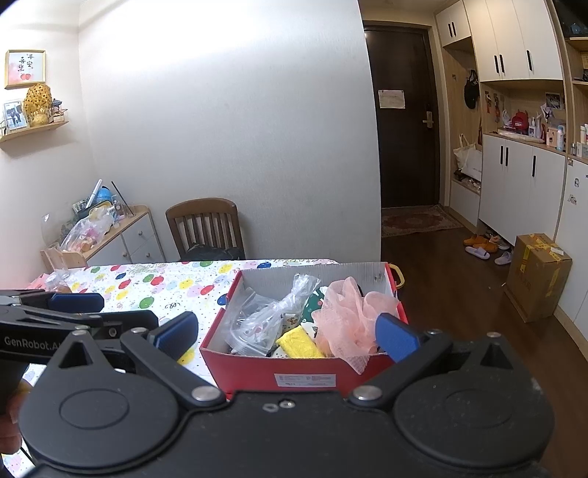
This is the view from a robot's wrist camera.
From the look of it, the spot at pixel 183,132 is 1.26 metres from the camera.
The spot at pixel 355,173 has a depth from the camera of 1.31 metres.
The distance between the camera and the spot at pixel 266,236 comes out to 1.50 metres.
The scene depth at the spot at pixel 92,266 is 0.90 metres.
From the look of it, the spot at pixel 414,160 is 2.73 metres from the camera.
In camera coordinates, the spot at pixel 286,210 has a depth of 1.43 metres.
